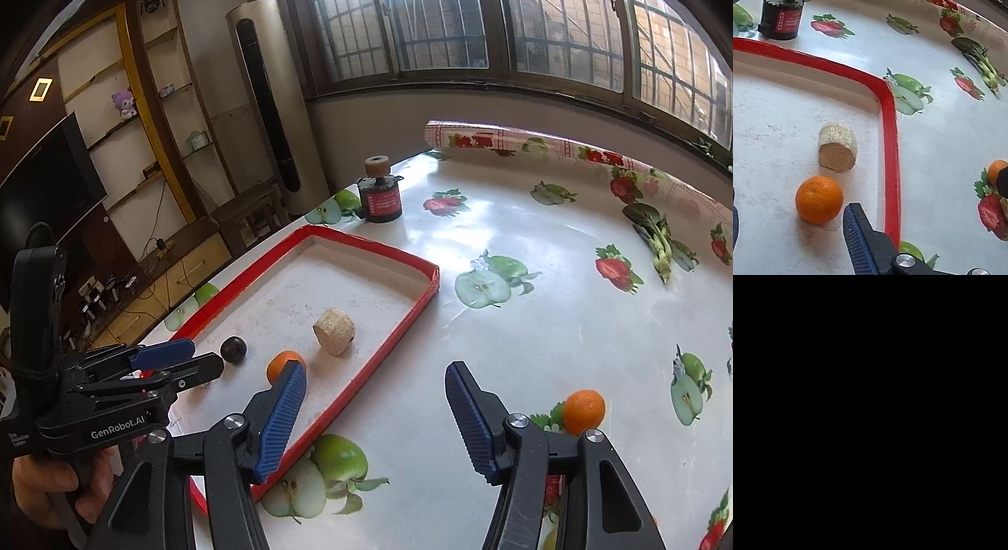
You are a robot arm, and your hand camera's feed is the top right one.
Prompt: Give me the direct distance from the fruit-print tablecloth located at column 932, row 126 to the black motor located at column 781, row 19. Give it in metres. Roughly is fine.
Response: About 0.24 m

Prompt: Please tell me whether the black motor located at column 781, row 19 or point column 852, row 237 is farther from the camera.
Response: The black motor located at column 781, row 19

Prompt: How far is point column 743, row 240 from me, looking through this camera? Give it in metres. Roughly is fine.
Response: About 0.16 m

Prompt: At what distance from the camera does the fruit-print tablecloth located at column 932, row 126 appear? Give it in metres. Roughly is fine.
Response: About 0.34 m

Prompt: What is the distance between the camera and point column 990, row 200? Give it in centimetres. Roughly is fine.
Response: About 30 cm

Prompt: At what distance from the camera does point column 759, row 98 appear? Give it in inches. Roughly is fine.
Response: About 10 in

